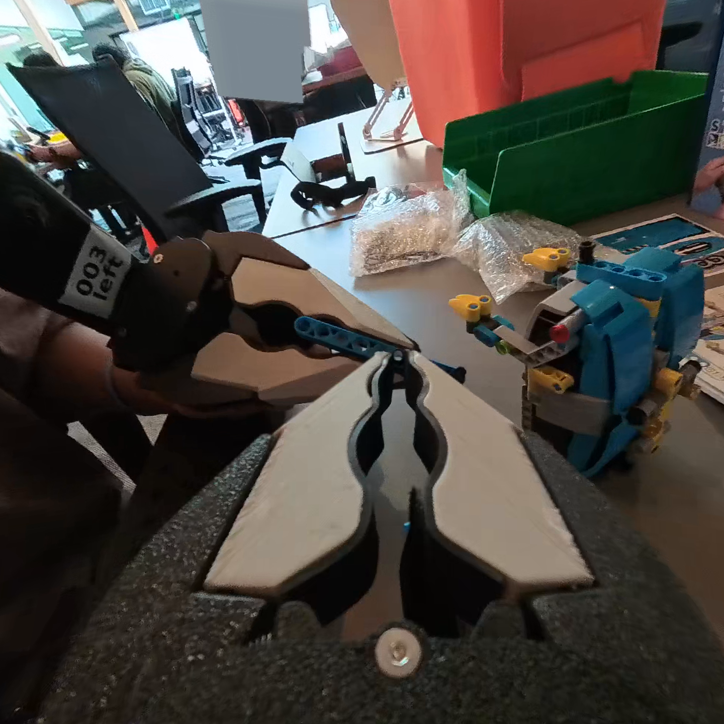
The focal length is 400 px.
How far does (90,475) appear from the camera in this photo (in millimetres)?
365

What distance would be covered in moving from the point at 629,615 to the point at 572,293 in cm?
15.2

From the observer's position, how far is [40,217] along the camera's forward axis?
17.9 centimetres

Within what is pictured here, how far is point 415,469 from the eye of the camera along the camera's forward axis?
25.9 centimetres

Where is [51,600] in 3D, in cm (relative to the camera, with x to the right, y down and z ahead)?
(-20.6, 16.3, 28.1)

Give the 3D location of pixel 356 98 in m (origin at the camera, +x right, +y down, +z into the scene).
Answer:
(-0.005, -1.564, 2.596)

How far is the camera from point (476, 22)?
557 mm

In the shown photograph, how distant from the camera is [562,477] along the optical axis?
76 mm

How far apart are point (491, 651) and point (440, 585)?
0.023 meters

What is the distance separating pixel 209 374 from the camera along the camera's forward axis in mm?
191

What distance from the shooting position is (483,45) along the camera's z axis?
568mm

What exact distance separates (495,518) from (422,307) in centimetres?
36.0

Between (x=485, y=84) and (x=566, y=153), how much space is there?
0.810 ft

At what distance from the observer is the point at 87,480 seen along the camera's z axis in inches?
14.05

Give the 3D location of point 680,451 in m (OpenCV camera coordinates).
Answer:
(0.191, 0.054, 0.215)

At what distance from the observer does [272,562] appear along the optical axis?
0.216 feet
